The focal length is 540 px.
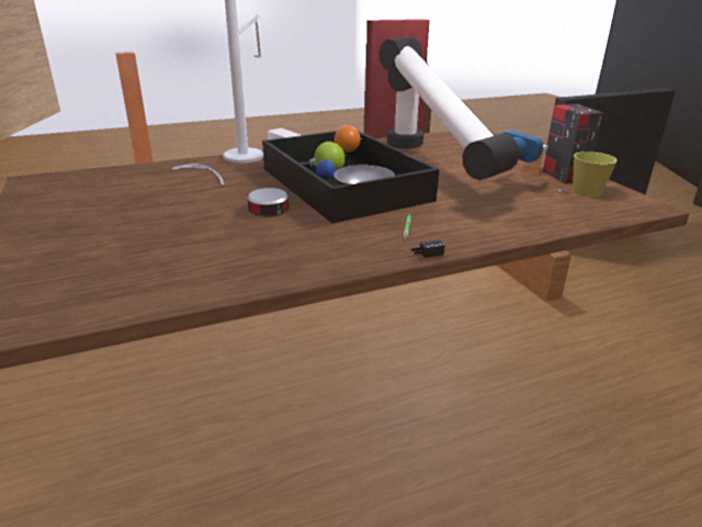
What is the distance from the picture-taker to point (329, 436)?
5.933 ft

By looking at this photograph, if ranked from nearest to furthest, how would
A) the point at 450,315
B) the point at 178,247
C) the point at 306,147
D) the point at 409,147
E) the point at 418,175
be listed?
the point at 178,247, the point at 418,175, the point at 306,147, the point at 409,147, the point at 450,315

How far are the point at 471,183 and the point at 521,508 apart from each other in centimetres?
96.1

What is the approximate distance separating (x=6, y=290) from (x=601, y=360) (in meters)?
2.066

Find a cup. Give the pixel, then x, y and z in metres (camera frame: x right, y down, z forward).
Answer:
(591, 172), at (0.534, -0.201, 1.206)

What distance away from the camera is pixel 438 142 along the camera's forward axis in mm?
1624

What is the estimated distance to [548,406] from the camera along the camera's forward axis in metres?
1.944

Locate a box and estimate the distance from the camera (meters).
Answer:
(569,138), 1.277 meters

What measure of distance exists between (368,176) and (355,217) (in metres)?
0.190

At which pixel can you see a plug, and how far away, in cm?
(430, 248), 95.9 cm

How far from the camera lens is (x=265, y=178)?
4.349 ft

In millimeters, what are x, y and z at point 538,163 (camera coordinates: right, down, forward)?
(466, -250, 1353)

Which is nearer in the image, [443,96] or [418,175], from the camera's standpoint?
[418,175]

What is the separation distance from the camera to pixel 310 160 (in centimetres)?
138.0

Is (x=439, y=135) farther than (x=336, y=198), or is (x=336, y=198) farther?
(x=439, y=135)

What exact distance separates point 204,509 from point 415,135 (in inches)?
48.40

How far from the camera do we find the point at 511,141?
1132 millimetres

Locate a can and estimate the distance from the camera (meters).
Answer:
[268, 202], 1.100 meters

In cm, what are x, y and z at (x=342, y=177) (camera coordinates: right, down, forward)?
(-1.9, -19.7, 124.5)

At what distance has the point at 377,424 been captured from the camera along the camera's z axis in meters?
1.859

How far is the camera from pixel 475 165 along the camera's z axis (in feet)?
3.697
